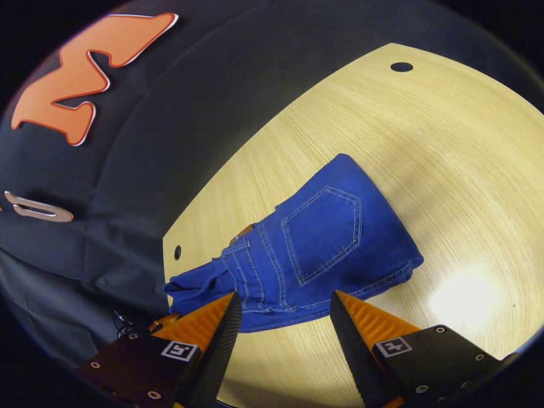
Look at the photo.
which farther the black cloth wall near (156, 105) or the blue jeans near (316, 245): The black cloth wall
pixel (426, 138) z distance from camera: 22.2 cm
lens-to-pixel (163, 291) distance: 83.4 cm
pixel (321, 262) observed depth: 22.8 cm
pixel (190, 202) camera distance: 65.6 cm
camera range to pixel (349, 253): 20.7 cm
